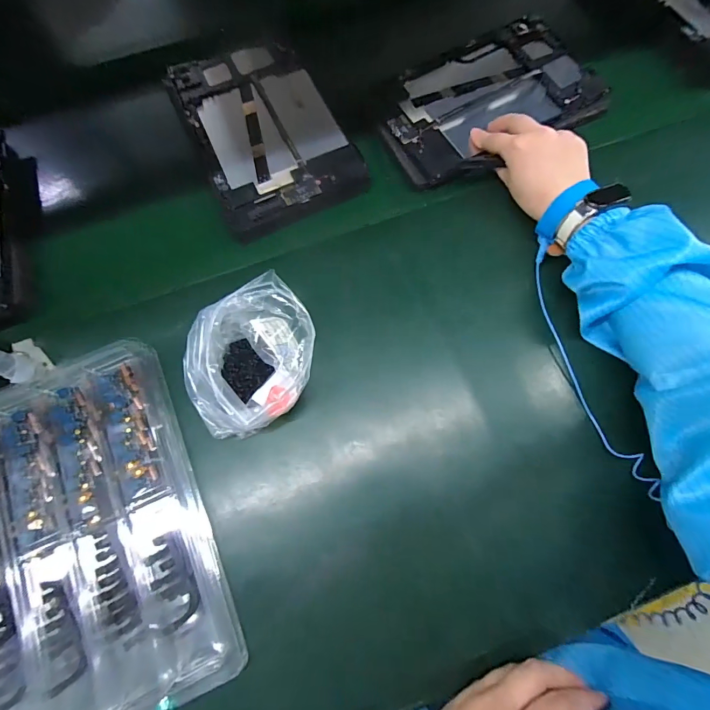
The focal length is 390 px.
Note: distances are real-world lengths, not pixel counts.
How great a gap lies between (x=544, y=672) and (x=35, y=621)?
36.6 centimetres

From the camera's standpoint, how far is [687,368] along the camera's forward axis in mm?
277

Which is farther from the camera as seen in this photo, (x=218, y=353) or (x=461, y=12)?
(x=461, y=12)

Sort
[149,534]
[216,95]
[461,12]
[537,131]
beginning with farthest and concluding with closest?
1. [461,12]
2. [216,95]
3. [537,131]
4. [149,534]

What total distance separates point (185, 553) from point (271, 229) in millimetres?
297

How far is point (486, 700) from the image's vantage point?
24.6 cm

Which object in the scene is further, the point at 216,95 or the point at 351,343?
the point at 216,95

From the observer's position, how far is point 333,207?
39.9 centimetres

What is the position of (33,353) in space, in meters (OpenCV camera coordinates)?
(-0.304, -0.001, 0.367)

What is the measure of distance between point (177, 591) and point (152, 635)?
0.031 m

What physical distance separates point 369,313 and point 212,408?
6.41 inches

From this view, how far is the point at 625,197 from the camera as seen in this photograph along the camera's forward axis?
0.338 metres

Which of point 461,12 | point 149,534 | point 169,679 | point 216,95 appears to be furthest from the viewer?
point 461,12

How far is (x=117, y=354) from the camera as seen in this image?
0.351 metres

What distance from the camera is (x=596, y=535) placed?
31.6 cm

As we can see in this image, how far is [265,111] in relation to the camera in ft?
1.414

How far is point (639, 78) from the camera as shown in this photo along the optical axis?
19.64 inches

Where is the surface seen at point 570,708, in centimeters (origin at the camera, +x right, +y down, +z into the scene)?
(13.1, 21.4, 23.5)

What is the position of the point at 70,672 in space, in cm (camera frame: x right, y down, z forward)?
(-20.7, 23.1, 28.3)

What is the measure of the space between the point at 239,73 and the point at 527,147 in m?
0.333

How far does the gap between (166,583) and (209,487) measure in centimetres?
7.4

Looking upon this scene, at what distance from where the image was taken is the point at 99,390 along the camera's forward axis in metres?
0.340

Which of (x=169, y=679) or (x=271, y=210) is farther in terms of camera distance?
(x=271, y=210)
